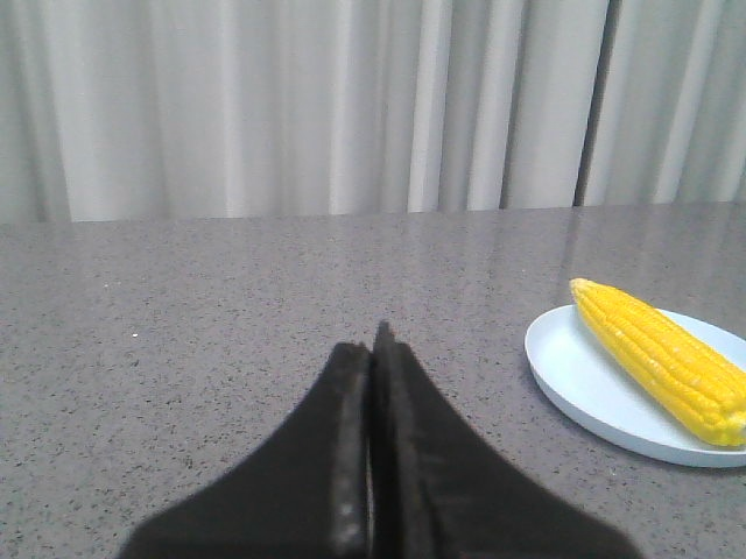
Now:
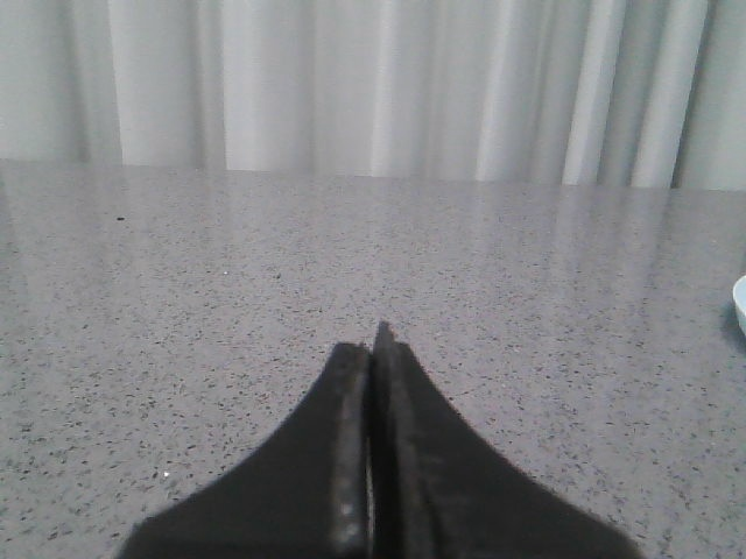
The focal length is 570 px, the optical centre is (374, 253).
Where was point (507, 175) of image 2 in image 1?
[358, 207]
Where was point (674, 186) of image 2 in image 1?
[502, 207]
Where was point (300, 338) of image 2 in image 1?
[160, 437]
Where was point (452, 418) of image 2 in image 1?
on the gripper
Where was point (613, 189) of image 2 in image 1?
[450, 215]
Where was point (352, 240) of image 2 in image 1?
[210, 306]
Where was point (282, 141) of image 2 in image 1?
[132, 190]
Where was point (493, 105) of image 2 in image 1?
[338, 146]
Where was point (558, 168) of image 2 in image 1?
[402, 197]
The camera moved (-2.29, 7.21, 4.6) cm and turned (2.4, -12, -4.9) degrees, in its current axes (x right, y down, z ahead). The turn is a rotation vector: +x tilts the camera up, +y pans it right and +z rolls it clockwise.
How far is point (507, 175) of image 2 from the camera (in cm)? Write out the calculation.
Match in image 1: (358, 207)
Lens distortion: small
Without the rotation = (358, 207) rotated by (-2.4, 12, 4.9) degrees = (481, 234)
Shift in y = 234 - 175 = 59 px
Pixels from centre = 234 - 253 = -19 px
Depth = (focal length · move down - pixels from centre · move ahead) / shift = (570 · 7.21 - (-19) · 4.6) / 59 = (4109.7 - (-87.4)) / 59 = 4197.1 / 59 = 71.1 cm
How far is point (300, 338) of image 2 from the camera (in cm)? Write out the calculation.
Match in image 1: (160, 437)
Lens distortion: small
Without the rotation = (160, 437) rotated by (-2.4, 12, 4.9) degrees = (271, 439)
Shift in y = 439 - 338 = 101 px
Pixels from centre = 439 - 253 = 186 px
Depth = (focal length · move down - pixels from centre · move ahead) / shift = (570 · 7.21 - 186 · 4.6) / 101 = (4109.7 - 855.6) / 101 = 3254.1 / 101 = 32.2 cm
